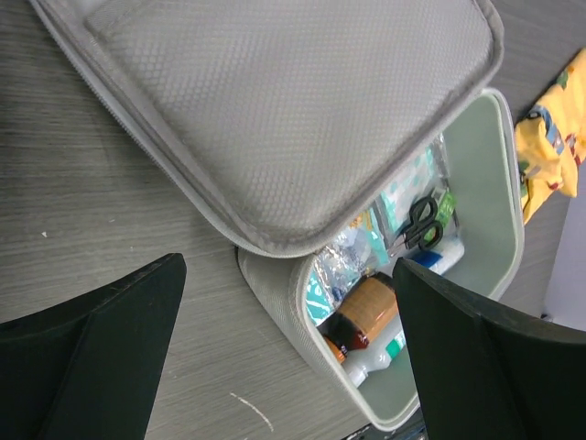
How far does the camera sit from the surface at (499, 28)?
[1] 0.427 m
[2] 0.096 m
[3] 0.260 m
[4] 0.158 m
[3] 0.260 m
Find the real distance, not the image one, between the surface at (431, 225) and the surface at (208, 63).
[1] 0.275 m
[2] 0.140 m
[1] 0.275 m
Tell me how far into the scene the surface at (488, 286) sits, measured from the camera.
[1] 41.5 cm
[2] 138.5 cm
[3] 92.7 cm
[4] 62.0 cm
[1] 41.5 cm
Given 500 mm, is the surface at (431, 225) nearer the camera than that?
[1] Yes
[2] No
[1] Yes
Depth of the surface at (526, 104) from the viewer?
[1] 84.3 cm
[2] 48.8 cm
[2] 48.8 cm
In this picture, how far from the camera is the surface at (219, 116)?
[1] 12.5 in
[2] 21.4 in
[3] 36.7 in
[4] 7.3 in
[4] 7.3 in
